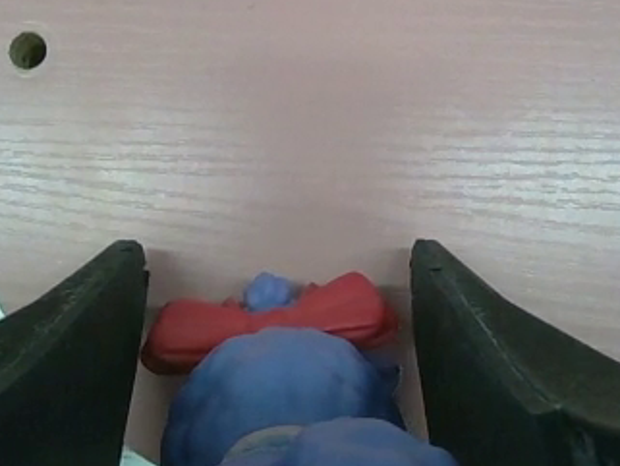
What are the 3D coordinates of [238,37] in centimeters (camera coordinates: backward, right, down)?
(-15.8, -1.5, -4.1)

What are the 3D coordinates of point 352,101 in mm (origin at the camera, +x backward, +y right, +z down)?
(-156, 9, -27)

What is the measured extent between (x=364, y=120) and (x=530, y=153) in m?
0.035

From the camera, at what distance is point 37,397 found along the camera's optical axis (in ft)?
0.298

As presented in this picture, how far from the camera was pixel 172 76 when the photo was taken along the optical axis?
15.8cm

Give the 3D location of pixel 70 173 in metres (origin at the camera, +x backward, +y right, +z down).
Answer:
(-0.157, -0.050, -0.013)

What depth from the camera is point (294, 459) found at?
0.325 ft

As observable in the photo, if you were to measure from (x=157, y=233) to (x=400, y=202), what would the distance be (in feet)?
0.164

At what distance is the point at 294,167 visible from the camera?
0.510ft

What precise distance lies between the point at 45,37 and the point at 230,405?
9.0 centimetres

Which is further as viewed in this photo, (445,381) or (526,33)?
(526,33)

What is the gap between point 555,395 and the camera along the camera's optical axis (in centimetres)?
7.6

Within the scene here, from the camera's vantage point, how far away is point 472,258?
0.503 feet

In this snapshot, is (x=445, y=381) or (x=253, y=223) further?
(x=253, y=223)

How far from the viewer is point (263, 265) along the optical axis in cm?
15.4

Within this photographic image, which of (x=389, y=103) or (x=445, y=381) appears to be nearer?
(x=445, y=381)

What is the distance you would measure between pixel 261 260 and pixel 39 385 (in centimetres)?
6.8

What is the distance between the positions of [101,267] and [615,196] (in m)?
0.101

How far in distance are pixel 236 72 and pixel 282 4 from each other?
0.058ft

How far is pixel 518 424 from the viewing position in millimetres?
75

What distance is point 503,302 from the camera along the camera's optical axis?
0.109 meters
